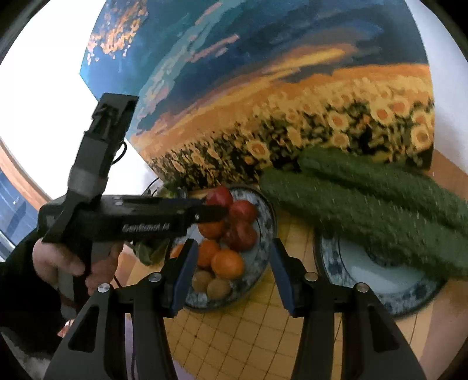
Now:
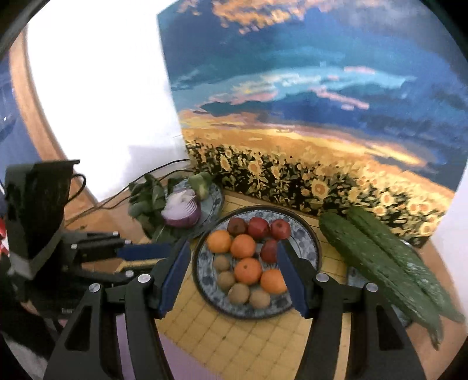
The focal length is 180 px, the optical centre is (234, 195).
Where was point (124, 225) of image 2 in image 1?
[126, 253]
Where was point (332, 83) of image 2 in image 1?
[195, 42]
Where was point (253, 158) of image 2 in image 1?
[191, 151]
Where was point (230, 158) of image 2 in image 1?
[178, 160]
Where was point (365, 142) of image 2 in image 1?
[261, 71]
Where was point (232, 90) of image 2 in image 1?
[144, 103]
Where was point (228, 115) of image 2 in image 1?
[154, 124]
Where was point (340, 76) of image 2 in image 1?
[198, 32]
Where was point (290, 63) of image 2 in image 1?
[161, 54]
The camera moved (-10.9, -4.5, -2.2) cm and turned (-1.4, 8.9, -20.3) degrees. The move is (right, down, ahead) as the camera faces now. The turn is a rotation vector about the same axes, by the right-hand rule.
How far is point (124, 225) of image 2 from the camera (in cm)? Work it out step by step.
Match in image 1: (126, 253)
Lens distortion: too large to triangulate
Depth: about 36.1 cm
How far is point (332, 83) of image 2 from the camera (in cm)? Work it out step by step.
Match in image 1: (195, 42)
Lens distortion: too large to triangulate
Depth: about 14.7 cm
